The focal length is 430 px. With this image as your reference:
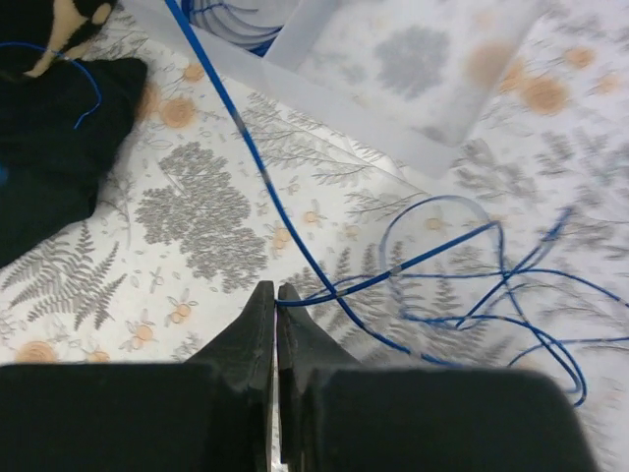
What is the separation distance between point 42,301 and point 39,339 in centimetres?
3.1

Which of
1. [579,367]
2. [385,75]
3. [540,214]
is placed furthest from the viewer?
[385,75]

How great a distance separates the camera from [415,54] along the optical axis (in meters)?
0.340

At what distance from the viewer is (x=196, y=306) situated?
12.58 inches

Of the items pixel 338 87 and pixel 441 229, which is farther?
pixel 338 87

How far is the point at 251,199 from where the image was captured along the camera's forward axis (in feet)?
1.089

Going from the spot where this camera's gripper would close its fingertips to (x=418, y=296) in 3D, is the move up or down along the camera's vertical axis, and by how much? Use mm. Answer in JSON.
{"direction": "down", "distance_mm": 22}

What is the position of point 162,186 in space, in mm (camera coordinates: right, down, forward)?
(-126, -41, 342)

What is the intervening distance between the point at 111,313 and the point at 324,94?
0.765 feet

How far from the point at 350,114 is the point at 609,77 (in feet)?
0.626

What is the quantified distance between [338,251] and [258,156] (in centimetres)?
9.9

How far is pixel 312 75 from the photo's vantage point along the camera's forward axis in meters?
0.345

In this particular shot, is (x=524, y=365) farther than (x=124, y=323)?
No

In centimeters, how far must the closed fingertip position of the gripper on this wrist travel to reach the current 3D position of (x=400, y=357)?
17.8

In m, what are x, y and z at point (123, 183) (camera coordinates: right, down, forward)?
(-0.162, -0.044, 0.347)

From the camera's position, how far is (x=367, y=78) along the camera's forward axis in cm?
34.0

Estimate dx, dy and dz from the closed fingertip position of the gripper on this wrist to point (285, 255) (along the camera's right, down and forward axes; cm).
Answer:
(-0.9, -0.6, 17.2)

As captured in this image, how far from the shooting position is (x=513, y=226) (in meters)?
0.307

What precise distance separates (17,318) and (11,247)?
0.198 ft

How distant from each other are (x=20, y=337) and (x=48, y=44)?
0.246 m

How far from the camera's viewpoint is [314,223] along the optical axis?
323mm

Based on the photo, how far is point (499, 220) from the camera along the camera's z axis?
309 millimetres

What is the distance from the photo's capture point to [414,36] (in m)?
0.343

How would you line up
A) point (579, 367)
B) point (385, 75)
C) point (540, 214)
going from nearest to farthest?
point (579, 367)
point (540, 214)
point (385, 75)

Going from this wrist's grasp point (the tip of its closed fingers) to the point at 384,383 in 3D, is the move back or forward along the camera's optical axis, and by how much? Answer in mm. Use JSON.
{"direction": "back", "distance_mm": 115}

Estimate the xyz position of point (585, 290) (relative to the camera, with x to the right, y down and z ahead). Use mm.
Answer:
(178, 36, 294)
